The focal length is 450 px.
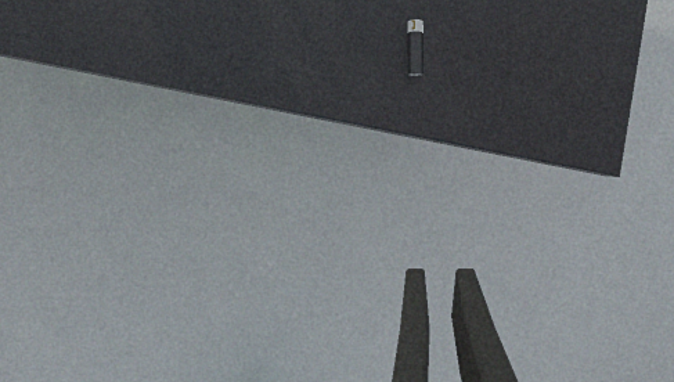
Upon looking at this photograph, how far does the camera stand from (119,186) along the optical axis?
1.038 m

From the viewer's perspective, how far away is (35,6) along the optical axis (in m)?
0.405

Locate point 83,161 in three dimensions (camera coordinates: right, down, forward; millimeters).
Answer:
(-536, -75, 1034)

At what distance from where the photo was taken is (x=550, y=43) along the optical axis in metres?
0.404

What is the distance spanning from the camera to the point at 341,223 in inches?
40.99

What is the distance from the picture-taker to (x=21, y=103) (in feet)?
3.366

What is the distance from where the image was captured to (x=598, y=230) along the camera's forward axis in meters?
1.040

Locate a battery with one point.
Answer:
(415,47)

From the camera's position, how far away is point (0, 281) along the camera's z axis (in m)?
1.053

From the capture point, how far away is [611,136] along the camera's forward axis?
16.15 inches
